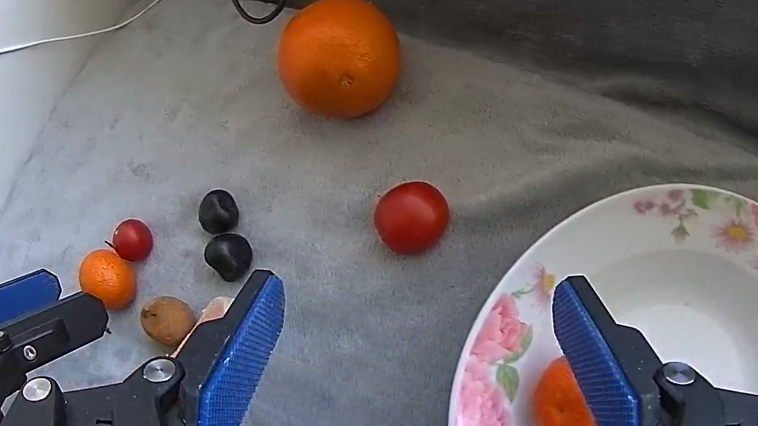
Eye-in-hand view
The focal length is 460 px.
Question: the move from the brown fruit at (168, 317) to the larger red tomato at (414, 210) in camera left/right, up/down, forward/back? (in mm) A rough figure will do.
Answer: 124 millimeters to the right, then 58 millimeters up, then 2 millimeters back

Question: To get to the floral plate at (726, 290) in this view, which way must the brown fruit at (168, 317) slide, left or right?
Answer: right

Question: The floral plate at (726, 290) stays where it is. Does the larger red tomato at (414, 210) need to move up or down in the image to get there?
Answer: down

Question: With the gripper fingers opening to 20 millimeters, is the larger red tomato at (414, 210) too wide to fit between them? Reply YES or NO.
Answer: YES

